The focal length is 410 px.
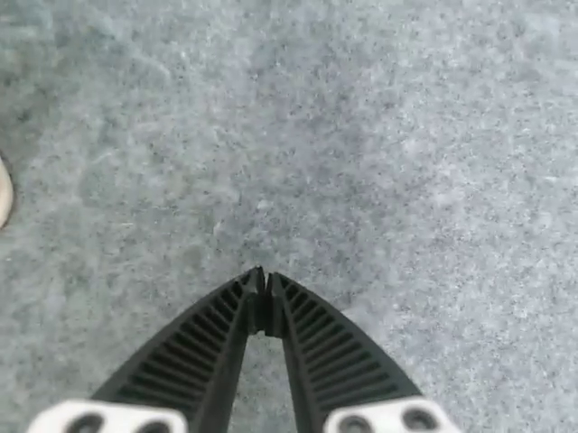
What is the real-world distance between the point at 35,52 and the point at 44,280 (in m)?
0.083

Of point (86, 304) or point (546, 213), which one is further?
point (546, 213)

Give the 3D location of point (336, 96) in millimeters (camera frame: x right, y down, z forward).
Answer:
(21, -47, 165)

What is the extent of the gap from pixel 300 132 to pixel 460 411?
121mm

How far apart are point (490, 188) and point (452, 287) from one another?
4.4 cm

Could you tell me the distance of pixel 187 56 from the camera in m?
0.158

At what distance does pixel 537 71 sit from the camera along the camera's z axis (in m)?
0.179

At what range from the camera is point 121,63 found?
15.4cm

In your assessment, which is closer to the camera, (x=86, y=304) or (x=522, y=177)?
(x=86, y=304)

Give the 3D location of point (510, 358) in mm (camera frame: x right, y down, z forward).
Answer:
(86, 56, 158)

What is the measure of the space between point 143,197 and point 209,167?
0.086 feet

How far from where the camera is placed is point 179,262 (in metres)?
0.146

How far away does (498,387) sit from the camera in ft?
0.510

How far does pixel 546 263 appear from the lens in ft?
0.546

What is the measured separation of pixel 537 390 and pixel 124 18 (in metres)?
0.212

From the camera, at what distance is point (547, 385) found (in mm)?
158

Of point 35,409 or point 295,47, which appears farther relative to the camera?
point 295,47

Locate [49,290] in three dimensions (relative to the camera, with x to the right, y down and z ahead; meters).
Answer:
(-0.079, 0.027, 0.139)

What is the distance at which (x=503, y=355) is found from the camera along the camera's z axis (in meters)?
0.158

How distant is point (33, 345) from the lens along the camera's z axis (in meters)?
0.136

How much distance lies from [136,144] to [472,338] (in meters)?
0.145
